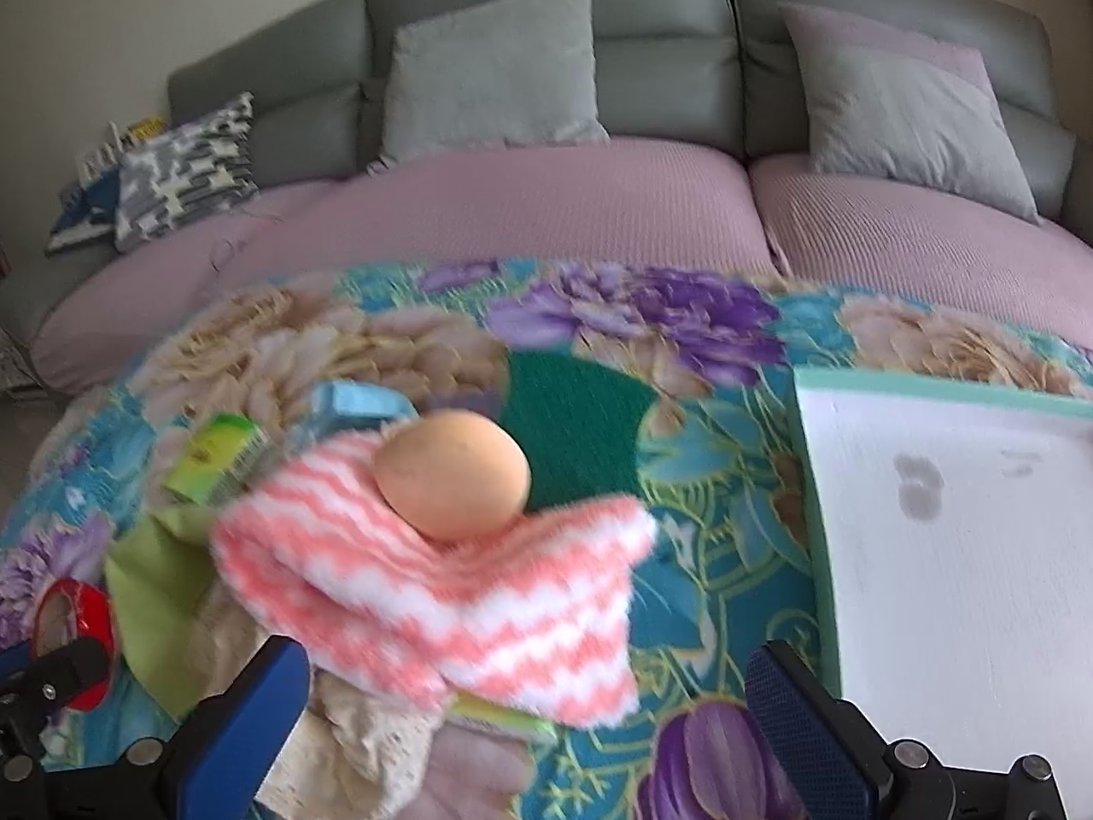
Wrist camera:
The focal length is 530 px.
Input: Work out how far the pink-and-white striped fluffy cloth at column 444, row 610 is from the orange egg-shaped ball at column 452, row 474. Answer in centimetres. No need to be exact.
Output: 5 centimetres
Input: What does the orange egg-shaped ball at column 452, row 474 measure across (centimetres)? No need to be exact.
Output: 5 centimetres
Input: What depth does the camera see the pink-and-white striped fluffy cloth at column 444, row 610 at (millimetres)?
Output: 134 millimetres
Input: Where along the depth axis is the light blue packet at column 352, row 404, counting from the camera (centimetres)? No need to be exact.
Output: 22 centimetres
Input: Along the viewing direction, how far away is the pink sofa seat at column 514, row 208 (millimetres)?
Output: 512 millimetres
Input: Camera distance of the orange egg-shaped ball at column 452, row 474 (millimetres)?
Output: 162 millimetres
